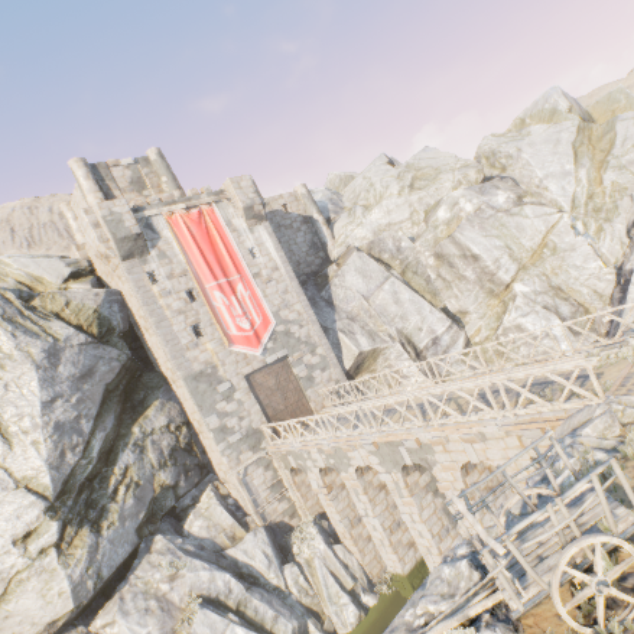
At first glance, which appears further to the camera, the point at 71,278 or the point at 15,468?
the point at 71,278

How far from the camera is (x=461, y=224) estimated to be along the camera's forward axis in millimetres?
30940

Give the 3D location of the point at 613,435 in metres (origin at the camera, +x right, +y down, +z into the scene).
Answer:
(6.28, 2.50, 9.15)

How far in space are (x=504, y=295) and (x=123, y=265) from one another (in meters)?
22.3

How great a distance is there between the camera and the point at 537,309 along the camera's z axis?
27.4 m

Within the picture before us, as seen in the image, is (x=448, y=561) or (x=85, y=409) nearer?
(x=448, y=561)

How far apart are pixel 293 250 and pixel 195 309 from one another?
10.4 m

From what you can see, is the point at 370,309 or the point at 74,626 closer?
the point at 74,626

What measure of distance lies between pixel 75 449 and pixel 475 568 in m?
18.6

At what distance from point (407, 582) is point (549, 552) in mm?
16562

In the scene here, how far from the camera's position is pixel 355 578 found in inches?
865

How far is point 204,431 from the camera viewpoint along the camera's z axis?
2437cm

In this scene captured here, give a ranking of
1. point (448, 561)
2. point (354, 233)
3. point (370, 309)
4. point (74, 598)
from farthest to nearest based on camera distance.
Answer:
point (354, 233) > point (370, 309) > point (74, 598) > point (448, 561)

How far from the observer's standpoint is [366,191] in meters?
36.5

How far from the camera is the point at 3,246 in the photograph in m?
83.5

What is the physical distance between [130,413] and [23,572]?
298 inches

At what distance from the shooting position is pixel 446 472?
1539cm

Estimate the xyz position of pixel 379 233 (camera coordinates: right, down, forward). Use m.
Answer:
(4.78, -6.25, 34.58)

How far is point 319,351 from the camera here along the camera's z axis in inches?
1125

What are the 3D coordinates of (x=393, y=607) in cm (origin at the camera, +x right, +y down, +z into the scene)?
(353, 1319, 2029)

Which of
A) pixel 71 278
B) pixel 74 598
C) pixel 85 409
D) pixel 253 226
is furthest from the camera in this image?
pixel 253 226

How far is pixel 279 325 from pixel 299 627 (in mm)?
15248

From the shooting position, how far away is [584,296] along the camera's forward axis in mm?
26616
